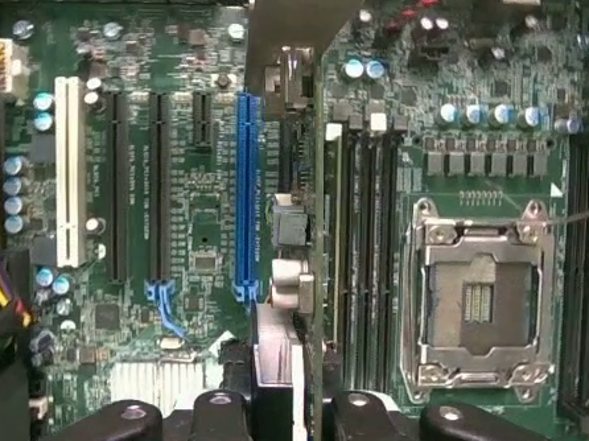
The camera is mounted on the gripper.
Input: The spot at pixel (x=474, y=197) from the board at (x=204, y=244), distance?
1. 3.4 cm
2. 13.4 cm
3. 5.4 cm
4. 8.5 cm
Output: 2
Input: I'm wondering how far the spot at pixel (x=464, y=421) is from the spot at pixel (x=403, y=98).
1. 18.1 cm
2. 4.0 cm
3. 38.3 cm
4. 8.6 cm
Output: 1
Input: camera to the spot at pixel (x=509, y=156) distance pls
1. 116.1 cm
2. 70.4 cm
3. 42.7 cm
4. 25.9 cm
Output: 4
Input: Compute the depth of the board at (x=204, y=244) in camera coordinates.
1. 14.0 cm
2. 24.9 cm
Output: 2
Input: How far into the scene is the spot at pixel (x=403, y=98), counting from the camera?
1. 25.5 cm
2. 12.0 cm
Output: 1
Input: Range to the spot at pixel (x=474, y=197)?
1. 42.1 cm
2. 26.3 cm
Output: 2
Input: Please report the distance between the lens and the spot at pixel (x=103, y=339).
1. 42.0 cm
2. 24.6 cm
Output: 2
